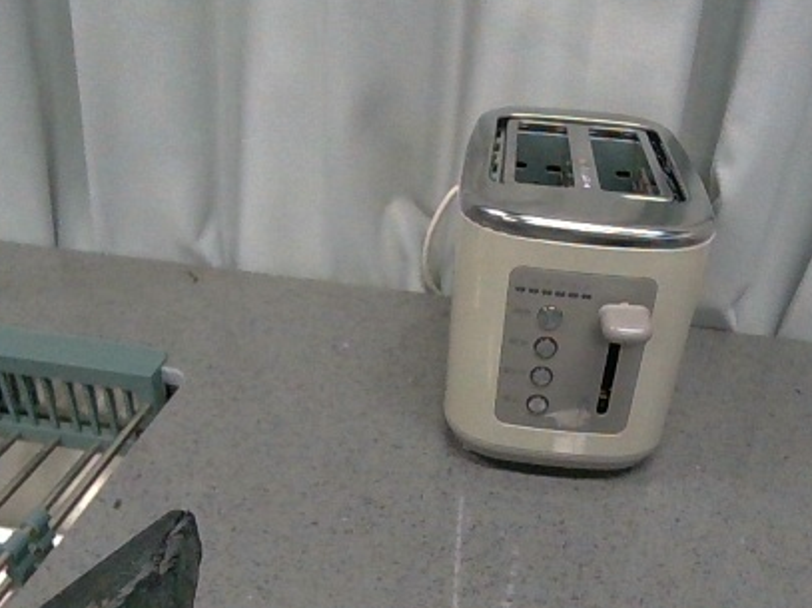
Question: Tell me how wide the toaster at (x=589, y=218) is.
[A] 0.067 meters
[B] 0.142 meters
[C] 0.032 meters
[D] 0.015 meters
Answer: [B]

